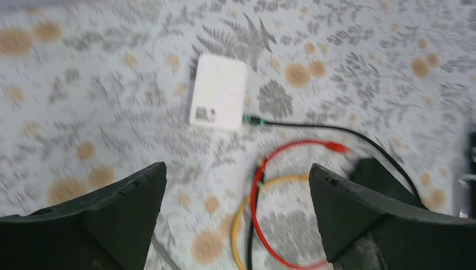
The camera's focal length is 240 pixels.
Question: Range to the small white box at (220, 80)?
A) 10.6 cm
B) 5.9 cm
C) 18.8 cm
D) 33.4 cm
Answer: D

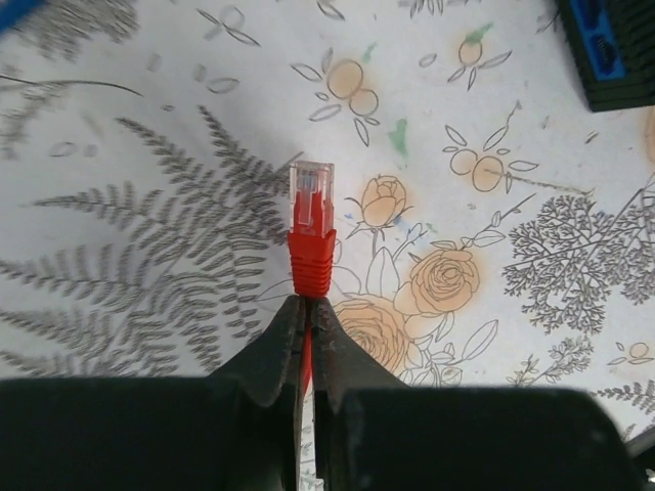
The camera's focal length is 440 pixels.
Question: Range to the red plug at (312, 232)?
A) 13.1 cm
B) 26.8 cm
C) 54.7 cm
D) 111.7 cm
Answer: A

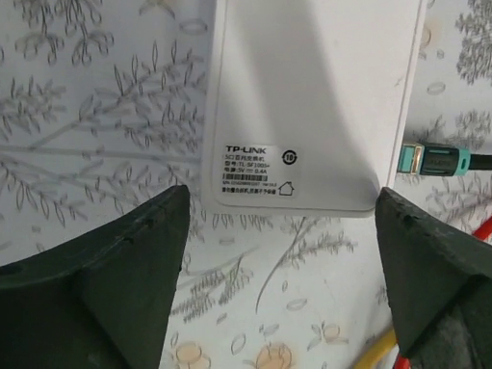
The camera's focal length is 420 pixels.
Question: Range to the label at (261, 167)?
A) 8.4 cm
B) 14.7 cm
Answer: B

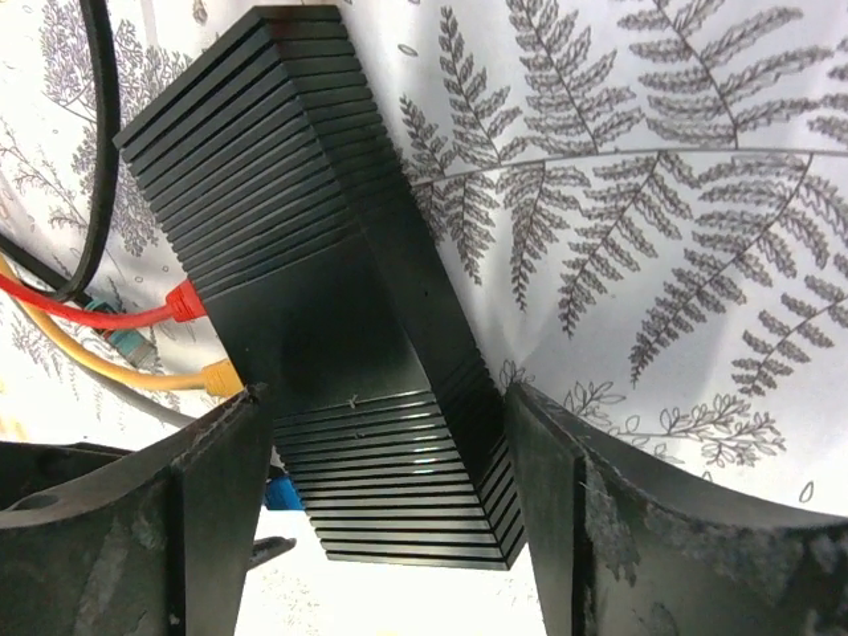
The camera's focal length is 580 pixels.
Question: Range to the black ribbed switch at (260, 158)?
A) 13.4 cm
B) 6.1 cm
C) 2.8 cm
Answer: A

